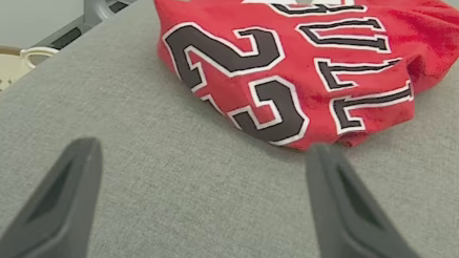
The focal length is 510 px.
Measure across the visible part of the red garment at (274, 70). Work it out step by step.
Physical size ≈ 18.7 cm
Opposite edges: (177, 75), (454, 62)
Size in pixels = √((454 - 177)² + (75 - 62)²) = 277 px
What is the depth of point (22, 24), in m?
0.842
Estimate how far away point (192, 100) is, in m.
0.345
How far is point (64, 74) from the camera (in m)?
0.371
